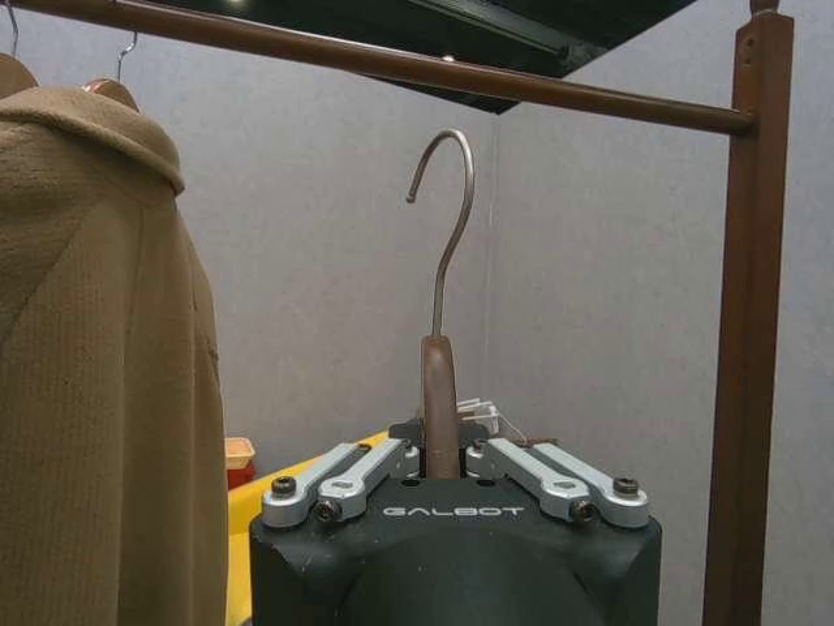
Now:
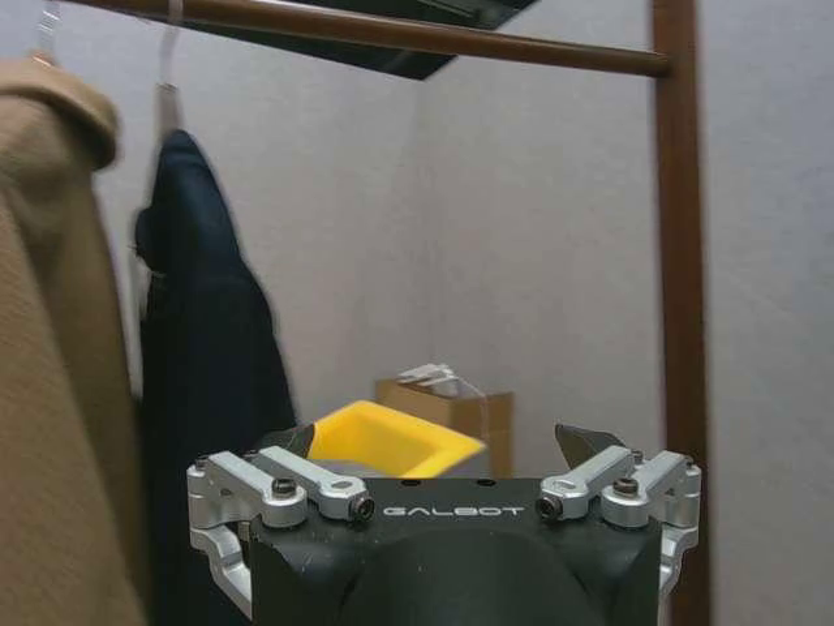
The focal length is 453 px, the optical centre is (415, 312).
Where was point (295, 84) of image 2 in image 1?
[372, 110]
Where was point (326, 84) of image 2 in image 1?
[402, 111]
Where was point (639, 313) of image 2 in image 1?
[701, 376]
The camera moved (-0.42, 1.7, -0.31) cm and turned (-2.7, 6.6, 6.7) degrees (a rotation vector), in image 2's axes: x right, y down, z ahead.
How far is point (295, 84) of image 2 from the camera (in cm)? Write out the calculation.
Same point in image 1: (372, 110)
Lens distortion: small
Corrected for the turn = (372, 110) rotated by (2.7, -6.6, -6.7) degrees = (291, 89)
Parallax in y = 89 - 84 = 5 px, too small to triangulate
Estimated depth ≈ 104.7 cm
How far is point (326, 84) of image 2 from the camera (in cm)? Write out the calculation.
Same point in image 1: (402, 111)
Lens distortion: small
Corrected for the turn = (402, 111) rotated by (2.7, -6.6, -6.7) degrees = (323, 88)
Parallax in y = 88 - 84 = 4 px, too small to triangulate
Estimated depth ≈ 108.2 cm
